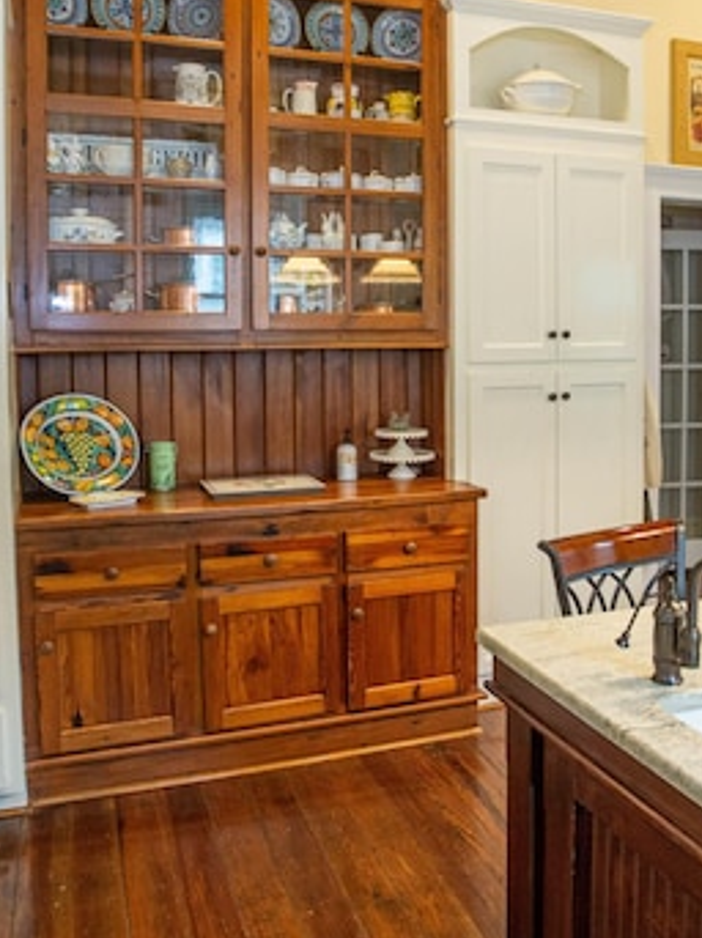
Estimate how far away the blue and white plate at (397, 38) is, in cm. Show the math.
Edges: (397, 9), (397, 60)
Actual size ~ 18.6 cm
Size in pixels = 60 - 9 = 51 px
Focal length ~ 930 px
Distance from the camera = focal length * actual size / size in pixels = 930 * 18.6 / 51 = 339.2 cm
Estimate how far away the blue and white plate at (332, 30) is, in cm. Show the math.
Edges: (303, 27), (370, 27)
Actual size ~ 23.6 cm
Size in pixels = 370 - 303 = 67 px
Distance from the camera = focal length * actual size / size in pixels = 930 * 23.6 / 67 = 327.6 cm
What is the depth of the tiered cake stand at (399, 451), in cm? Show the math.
Edges: (369, 456), (437, 456)
Actual size ~ 25.4 cm
Size in pixels = 437 - 369 = 68 px
Distance from the camera = focal length * actual size / size in pixels = 930 * 25.4 / 68 = 347.4 cm
